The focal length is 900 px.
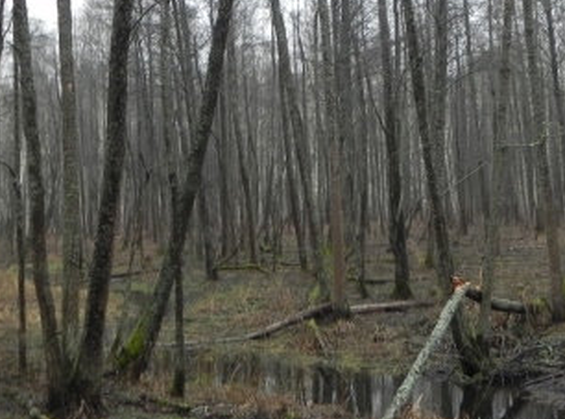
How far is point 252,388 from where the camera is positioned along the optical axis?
36.9ft

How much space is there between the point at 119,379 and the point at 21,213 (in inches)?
101

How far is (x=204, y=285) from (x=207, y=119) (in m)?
14.2

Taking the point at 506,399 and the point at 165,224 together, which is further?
the point at 165,224

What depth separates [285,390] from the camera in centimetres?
1258

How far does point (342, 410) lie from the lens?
10.4 meters

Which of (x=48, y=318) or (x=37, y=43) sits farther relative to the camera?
(x=37, y=43)

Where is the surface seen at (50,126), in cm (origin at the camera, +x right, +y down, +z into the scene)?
(-1186, -426, 4536)

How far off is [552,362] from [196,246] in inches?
821

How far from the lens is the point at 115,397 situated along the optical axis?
32.0ft

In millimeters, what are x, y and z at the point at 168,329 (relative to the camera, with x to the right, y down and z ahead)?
(-2275, 2383, 18087)

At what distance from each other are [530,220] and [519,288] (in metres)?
22.1

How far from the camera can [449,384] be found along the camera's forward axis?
13139mm

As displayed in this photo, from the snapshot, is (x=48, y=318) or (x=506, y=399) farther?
(x=506, y=399)

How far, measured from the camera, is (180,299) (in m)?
10.9

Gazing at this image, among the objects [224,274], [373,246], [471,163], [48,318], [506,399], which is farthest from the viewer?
[471,163]

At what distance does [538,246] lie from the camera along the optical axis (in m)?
29.9

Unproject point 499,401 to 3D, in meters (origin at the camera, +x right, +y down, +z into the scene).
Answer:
(2.83, 2.49, 12.00)

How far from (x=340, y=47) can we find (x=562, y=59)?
15484mm

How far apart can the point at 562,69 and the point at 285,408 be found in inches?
1351

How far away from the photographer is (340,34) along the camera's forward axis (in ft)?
72.4

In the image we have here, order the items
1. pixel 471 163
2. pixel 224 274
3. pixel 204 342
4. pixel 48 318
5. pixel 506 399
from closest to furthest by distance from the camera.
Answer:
pixel 48 318 < pixel 506 399 < pixel 204 342 < pixel 224 274 < pixel 471 163

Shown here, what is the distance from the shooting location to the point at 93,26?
149 feet
